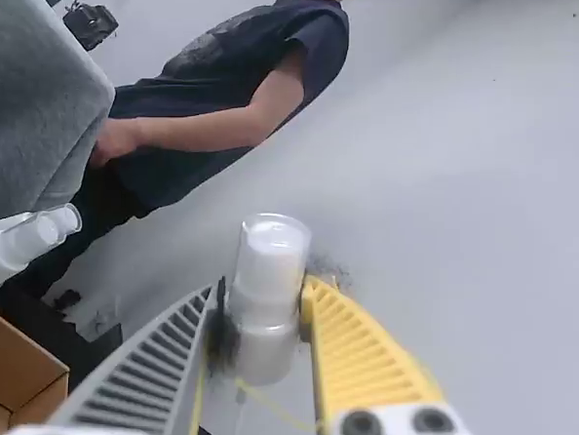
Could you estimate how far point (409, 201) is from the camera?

Approximately 1.100 meters.

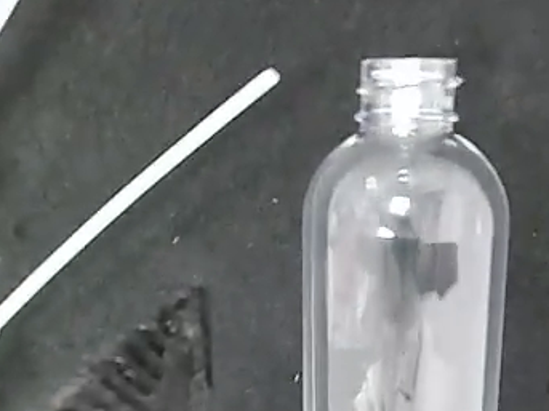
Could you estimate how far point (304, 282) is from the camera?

Approximately 0.169 meters.

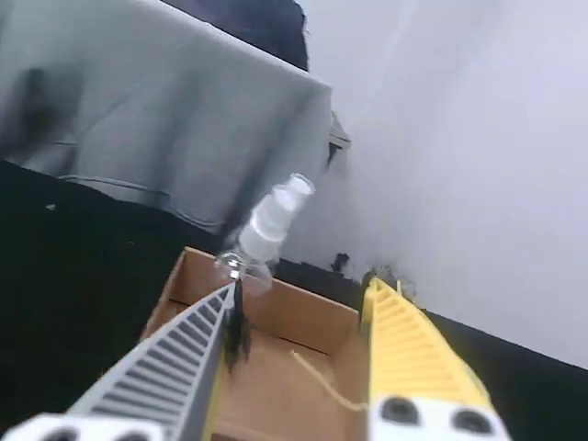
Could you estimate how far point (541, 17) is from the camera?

Approximately 0.985 meters.

